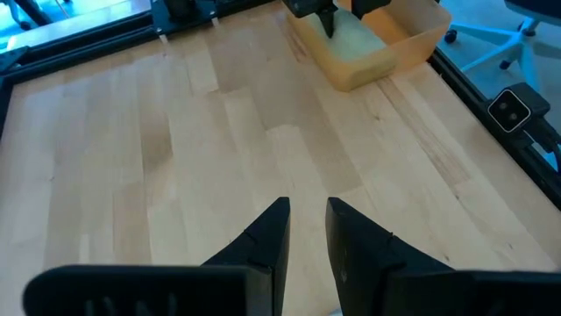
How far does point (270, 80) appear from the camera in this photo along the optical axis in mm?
470

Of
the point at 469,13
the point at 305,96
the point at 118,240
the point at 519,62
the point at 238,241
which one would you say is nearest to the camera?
the point at 238,241

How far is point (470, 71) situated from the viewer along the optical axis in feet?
4.344

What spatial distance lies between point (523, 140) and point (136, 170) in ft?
1.727

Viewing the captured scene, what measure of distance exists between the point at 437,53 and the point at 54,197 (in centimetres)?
62.1

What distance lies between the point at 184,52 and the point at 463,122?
482 millimetres

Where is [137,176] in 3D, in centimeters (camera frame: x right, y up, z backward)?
(-21.1, -2.3, -40.9)

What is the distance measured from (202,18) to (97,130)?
0.913ft

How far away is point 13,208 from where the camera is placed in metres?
0.408

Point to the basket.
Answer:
(412, 32)

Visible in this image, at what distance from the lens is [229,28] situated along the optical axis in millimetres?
550

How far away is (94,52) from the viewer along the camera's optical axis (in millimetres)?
548

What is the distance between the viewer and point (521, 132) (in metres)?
0.350

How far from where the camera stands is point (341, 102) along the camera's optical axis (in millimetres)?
430

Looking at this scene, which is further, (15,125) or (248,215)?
(15,125)

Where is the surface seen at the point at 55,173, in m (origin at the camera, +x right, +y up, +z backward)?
(-0.348, -0.019, -0.429)

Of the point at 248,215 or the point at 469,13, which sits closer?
the point at 248,215

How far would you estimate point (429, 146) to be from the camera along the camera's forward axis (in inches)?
14.87

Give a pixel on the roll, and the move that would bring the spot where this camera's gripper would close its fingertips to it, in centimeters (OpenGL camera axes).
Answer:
(356, 44), offset (9.6, 18.8, -29.9)
